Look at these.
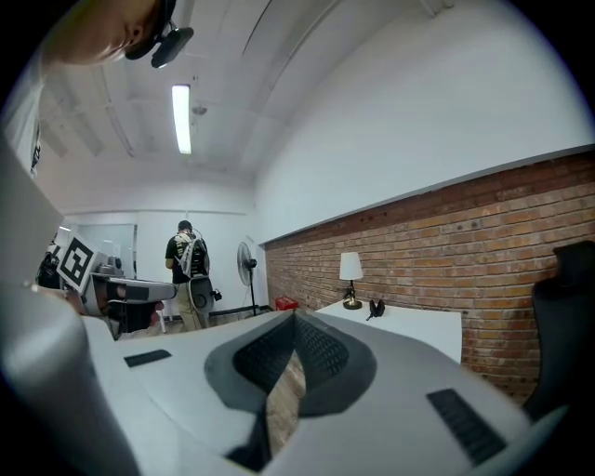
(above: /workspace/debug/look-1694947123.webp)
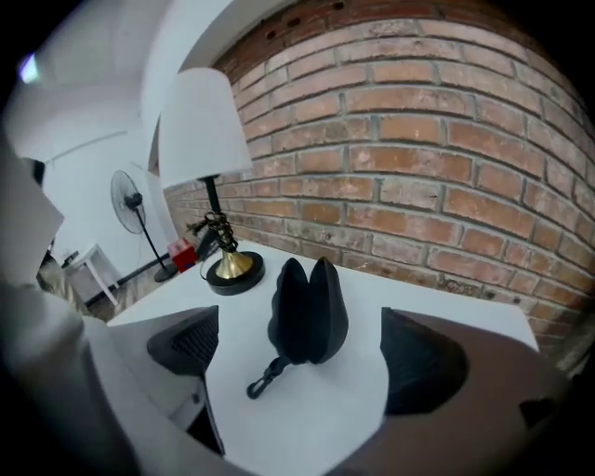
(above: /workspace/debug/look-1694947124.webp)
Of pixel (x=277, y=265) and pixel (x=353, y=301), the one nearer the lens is pixel (x=353, y=301).
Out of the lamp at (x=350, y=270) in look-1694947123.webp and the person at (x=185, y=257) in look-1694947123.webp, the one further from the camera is the person.
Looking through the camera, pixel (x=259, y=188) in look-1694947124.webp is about 41 cm away.
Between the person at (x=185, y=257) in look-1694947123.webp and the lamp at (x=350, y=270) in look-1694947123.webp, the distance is 168 cm.
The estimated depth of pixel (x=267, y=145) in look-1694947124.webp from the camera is 33 cm.
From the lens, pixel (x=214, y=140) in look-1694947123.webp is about 192 cm away.
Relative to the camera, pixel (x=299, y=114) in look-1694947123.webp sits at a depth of 152 cm.
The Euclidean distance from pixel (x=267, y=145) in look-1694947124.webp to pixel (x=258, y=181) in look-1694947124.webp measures 11 cm.
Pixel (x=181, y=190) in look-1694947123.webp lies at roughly 223 cm from the camera.
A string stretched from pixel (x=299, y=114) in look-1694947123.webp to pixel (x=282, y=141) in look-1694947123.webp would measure 50 cm.
